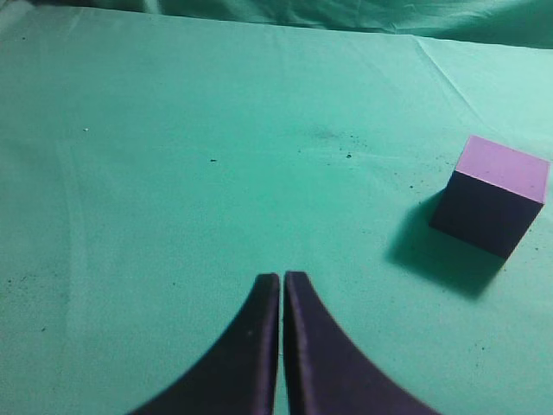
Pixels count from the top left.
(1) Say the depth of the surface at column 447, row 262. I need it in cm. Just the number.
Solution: 31.8
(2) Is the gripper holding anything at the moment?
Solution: No, it isn't holding anything.
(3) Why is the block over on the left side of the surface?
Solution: It's actually on the right side.
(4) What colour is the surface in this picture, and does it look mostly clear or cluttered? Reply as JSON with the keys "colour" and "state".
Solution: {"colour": "green", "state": "mostly clear"}
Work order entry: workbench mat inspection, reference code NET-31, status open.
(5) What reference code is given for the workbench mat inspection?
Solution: The reference code for the workbench mat inspection is NET-31.
